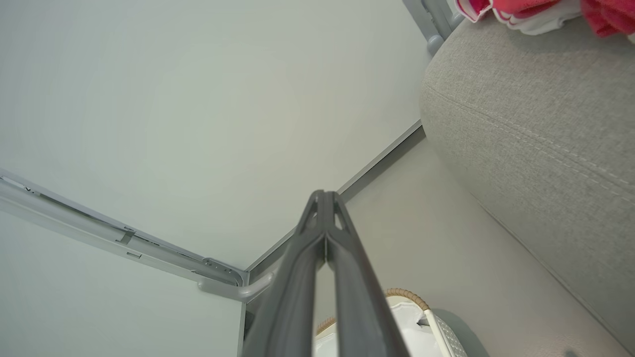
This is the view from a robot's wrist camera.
Which lies at a shorter distance from the camera: the surface at column 471, row 305 or the surface at column 419, row 310?
The closer one is the surface at column 419, row 310.
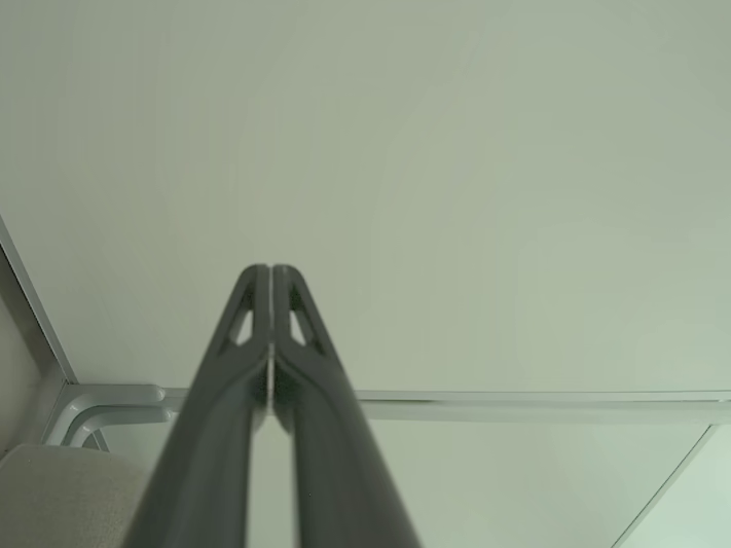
Which lies at a shorter distance from the camera: the surface at column 46, row 284 or the surface at column 574, row 36?
The closer one is the surface at column 574, row 36.
